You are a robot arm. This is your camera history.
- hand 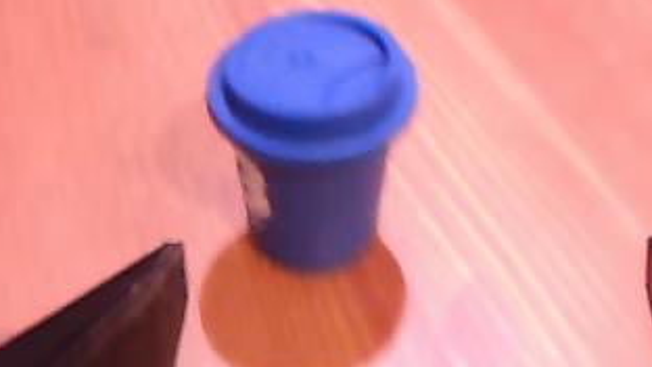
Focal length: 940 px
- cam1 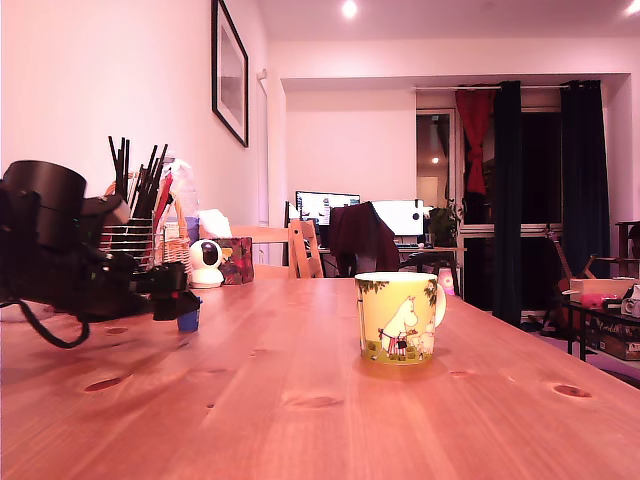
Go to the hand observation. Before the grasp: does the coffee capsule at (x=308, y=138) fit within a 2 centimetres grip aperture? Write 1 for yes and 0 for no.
0
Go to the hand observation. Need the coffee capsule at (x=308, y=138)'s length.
Approximately 4.7 centimetres
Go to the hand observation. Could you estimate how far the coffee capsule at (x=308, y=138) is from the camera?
Approximately 15.2 centimetres
